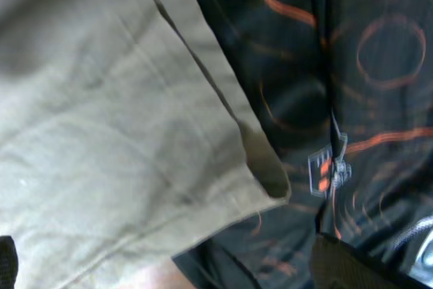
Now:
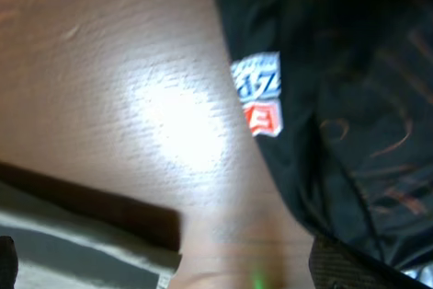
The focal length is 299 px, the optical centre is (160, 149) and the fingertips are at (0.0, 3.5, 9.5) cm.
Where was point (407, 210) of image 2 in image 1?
[282, 273]
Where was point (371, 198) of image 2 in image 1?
[254, 267]
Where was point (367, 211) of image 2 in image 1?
[253, 279]
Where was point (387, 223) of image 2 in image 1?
[271, 286]
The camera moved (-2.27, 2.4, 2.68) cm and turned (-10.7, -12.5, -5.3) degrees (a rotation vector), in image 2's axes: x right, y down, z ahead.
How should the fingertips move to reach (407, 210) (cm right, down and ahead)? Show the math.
In image 1: (282, 273)
Lens distortion: small
Corrected for the turn = (282, 273) rotated by (10.7, 12.5, 5.3) degrees = (345, 236)
Disparity in x = 345 - 407 = -62 px
Pixels from centre = 345 - 160 = 185 px
Depth = (focal length × move right - pixels from centre × move ahead) / disparity = (299 × (-2.27) - 185 × 2.68) / (-62) = (-678.73 - 495.8) / (-62) = -1174.53 / (-62) = 18.9 cm
Right of the camera ≈ 15.8 cm
Down from the camera ≈ 3.9 cm
From the fingertips = (right, down, depth) - fingertips = (15.8, 3.9, 18.9) - (0.0, 3.5, 9.5) = (15.8, 0.4, 9.4) cm
Between the fingers? no
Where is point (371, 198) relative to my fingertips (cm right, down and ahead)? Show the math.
In image 1: (254, 267)
Lens distortion: small
Corrected for the turn = (254, 267) rotated by (10.7, 12.5, 5.3) degrees = (314, 225)
Disparity in x = 314 - 371 = -57 px
Pixels from centre = 314 - 160 = 154 px
Depth = (focal length × move right - pixels from centre × move ahead) / disparity = (299 × (-2.27) - 154 × 2.68) / (-57) = (-678.73 - 412.72) / (-57) = -1091.45 / (-57) = 19.1 cm
Right of the camera = (x - centre x) × depth / focal length = (371 - 160) × 19.1 / 299 = 13.5 cm
Down from the camera = (y - centre y) × depth / focal length = (198 - 149) × 19.1 / 299 = 3.1 cm
From the fingertips = (right, down, depth) - fingertips = (13.5, 3.1, 19.1) - (0.0, 3.5, 9.5) = (13.5, -0.4, 9.6) cm
Between the fingers? no
